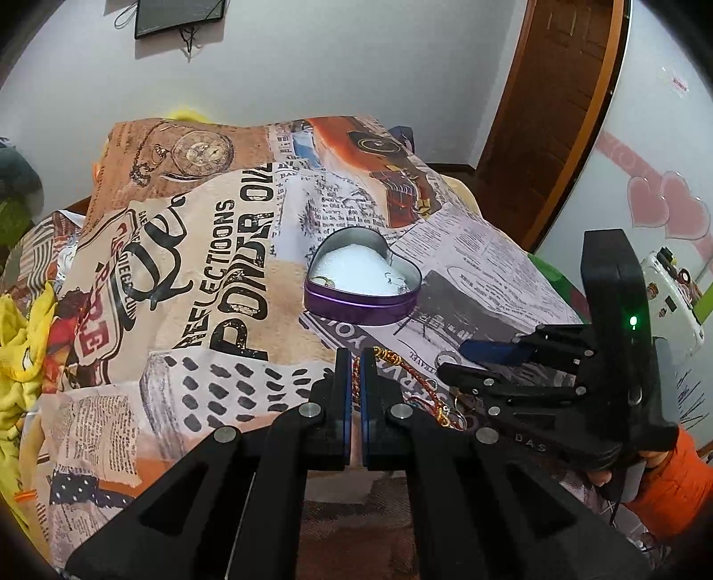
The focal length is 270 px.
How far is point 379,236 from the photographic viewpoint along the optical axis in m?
0.28

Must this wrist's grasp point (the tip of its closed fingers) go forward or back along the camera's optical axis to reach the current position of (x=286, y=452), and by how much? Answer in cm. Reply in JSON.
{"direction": "back", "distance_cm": 7.1}

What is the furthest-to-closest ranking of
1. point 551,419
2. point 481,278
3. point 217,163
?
point 217,163, point 481,278, point 551,419

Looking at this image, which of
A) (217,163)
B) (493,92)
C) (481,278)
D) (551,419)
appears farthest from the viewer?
(493,92)

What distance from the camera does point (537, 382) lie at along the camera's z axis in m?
0.19

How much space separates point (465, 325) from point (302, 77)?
1.38 metres

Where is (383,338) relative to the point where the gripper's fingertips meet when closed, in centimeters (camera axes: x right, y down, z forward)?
(2.2, 0.7, 9.4)

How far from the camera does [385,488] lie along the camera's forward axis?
4.49 inches

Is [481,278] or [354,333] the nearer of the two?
[354,333]

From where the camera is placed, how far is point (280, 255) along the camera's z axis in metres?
0.25

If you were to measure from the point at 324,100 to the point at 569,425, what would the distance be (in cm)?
153.5

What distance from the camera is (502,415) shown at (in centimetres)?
12.0

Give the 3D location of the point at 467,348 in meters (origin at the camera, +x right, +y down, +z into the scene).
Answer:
(0.091, 0.050, 0.211)

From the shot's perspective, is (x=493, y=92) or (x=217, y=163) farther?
(x=493, y=92)

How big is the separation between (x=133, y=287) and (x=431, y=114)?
188.2 cm

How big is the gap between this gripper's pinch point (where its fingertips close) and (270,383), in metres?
0.07

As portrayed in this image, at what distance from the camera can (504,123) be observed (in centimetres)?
155.9

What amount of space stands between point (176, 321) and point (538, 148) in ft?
6.85

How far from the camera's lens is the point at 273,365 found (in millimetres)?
174

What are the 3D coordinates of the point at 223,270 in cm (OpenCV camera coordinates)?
(-12.5, -1.6, 23.4)

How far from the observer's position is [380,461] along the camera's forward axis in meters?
0.07

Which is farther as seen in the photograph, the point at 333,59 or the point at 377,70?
the point at 377,70

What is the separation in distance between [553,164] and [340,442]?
201.2cm

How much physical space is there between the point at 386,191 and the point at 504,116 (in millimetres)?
1932

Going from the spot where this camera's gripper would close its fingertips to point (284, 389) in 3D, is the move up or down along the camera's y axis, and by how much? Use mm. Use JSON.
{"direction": "down", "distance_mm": 30}

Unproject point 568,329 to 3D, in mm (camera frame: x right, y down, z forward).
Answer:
(166, 33, 167)

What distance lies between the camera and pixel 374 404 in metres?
0.09
